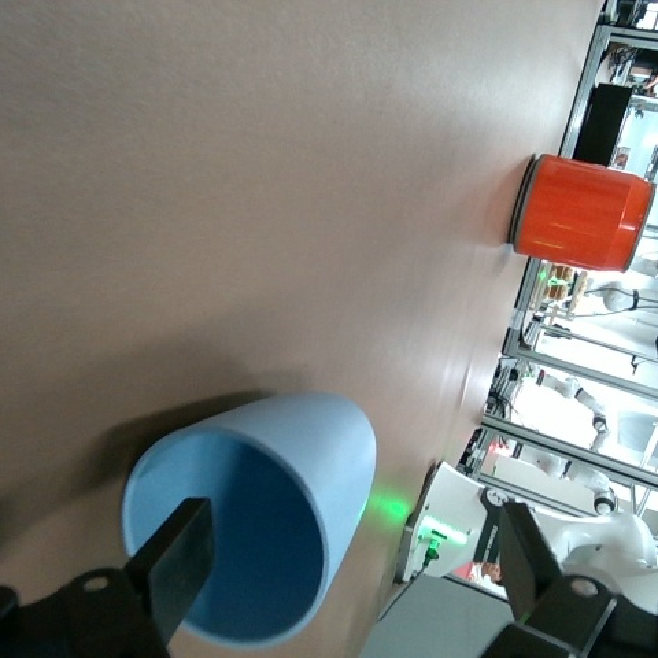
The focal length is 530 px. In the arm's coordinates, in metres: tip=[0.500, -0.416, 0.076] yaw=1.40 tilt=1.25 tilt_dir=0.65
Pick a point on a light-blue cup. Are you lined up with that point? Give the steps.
Light-blue cup: pixel (284, 462)
Where the gripper would land if it went straight down: (314, 517)
Error right in the picture ≈ 0.008 m (measured parallel to the ground, though from here the point appears left of the landing spot)
Error up in the picture ≈ 0.011 m
Picture right, in the arm's axes = (cos(yaw), sin(yaw)) = (cos(1.40), sin(1.40)) = (0.170, 0.985)
Picture up, in the arm's axes = (-sin(yaw), cos(yaw)) = (-0.985, 0.170)
Move = error right × picture right + error up × picture up = 0.008 × (0.170, 0.985) + 0.011 × (-0.985, 0.170) = (-0.009, 0.010) m
Goal = tip + move = (0.500, -0.416) + (-0.009, 0.010) = (0.491, -0.406) m
Length of the move = √((-0.009)² + 0.010²) = 0.013 m
Lined up (within 0.02 m)? 0.013 < 0.02, so yes
